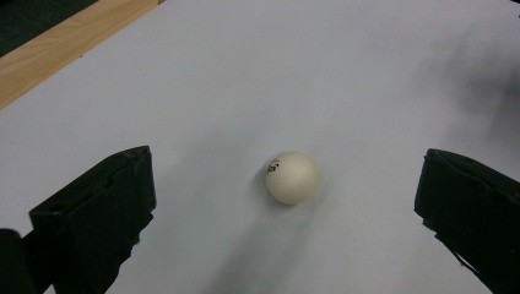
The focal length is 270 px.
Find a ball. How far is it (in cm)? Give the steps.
Position in the image: (292, 178)
Edge pixels: (265, 178), (319, 178)
Size in pixels = 319 − 265 = 54 px
Physical size ≈ 4.0 cm
Depth = focal length × physical size / size in pixels = 270 × 4.0 / 54 = 20.0 cm
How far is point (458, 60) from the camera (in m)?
0.299
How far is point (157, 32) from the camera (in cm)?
30.5
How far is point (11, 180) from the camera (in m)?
0.216
